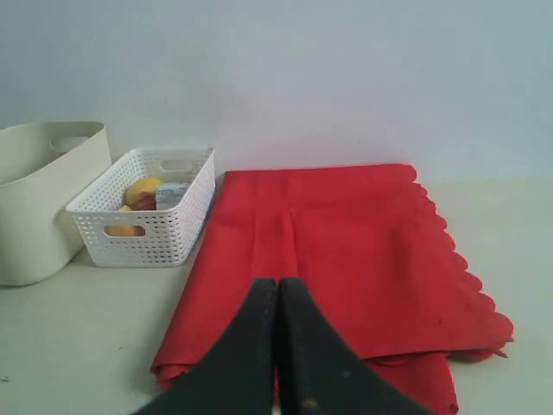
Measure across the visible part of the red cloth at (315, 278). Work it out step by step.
Physical span ≈ 33.1 cm
Edge pixels: (193, 266), (485, 295)
Span in pixels = √((485 - 193)² + (295 - 266)²) = 293 px
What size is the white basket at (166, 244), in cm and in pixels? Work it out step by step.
Physical span ≈ 19.3 cm
Edge pixels: (66, 207), (208, 207)
Span in pixels = 208 - 66 = 142 px
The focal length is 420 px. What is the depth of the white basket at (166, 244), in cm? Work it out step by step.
Depth = focal length · physical span / span in pixels = 420 · 19.3 / 142 = 57.1 cm
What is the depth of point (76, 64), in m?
0.65
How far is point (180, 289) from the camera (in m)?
0.51
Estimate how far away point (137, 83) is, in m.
0.66
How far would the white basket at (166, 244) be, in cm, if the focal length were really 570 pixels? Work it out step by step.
Depth = focal length · physical span / span in pixels = 570 · 19.3 / 142 = 77.5 cm
